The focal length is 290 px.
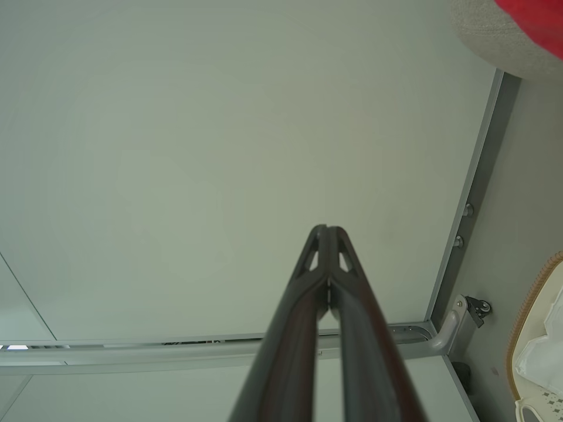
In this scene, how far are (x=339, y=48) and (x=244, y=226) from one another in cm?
44.2

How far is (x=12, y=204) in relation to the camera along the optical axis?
697mm

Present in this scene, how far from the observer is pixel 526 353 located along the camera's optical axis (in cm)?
40.0

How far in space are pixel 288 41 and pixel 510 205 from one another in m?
0.591

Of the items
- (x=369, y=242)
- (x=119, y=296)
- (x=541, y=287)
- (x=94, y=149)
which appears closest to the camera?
(x=541, y=287)

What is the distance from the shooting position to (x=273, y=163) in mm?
644

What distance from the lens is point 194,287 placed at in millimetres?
820

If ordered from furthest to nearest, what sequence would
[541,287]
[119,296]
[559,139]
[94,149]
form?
[119,296], [94,149], [559,139], [541,287]

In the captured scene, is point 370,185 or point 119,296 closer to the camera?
point 370,185

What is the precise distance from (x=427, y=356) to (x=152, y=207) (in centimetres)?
81.2

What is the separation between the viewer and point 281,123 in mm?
602

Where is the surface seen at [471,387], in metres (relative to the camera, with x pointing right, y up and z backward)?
(0.536, -0.502, -0.737)

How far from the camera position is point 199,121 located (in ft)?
1.983

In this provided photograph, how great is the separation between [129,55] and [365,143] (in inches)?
19.04

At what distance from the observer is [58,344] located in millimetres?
935

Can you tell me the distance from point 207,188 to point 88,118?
261 millimetres

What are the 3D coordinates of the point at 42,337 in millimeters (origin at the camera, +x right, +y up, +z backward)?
(-699, -372, -904)

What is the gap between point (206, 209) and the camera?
2.299 ft

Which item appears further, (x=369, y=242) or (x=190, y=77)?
(x=369, y=242)

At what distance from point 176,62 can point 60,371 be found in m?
0.882

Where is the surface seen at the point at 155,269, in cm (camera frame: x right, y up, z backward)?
(-32.4, -15.4, -79.2)

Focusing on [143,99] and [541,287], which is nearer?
[541,287]

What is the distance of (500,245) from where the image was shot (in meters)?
0.618
